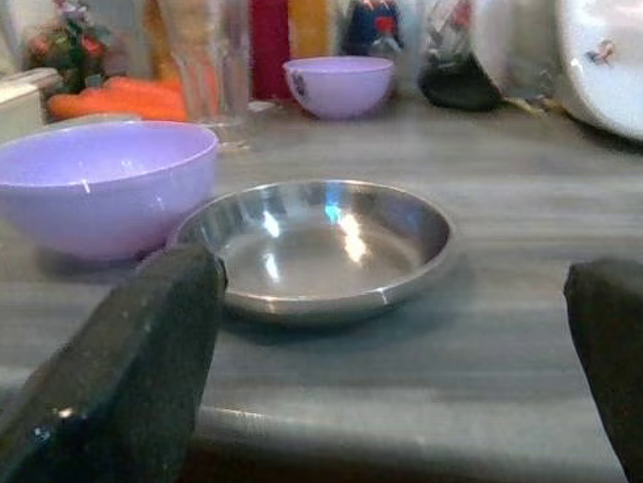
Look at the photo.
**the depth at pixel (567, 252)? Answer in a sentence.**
In camera coordinates, pixel (567, 252) has a depth of 315 mm.

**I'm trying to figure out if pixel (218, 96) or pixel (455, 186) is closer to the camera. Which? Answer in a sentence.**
Between pixel (218, 96) and pixel (455, 186), the lens is nearest to pixel (455, 186).

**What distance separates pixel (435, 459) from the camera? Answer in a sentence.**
From the look of it, pixel (435, 459) is 191 mm from the camera.

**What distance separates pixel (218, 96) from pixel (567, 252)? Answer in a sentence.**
The distance of pixel (218, 96) from pixel (567, 252) is about 362 mm.

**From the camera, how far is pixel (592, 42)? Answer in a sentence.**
The range from the camera to pixel (592, 42) is 525 mm.

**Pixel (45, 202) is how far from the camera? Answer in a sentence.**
Along the camera's viewing axis, pixel (45, 202) is 297 mm out.

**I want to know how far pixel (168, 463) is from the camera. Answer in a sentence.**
Along the camera's viewing axis, pixel (168, 463) is 77 mm out.

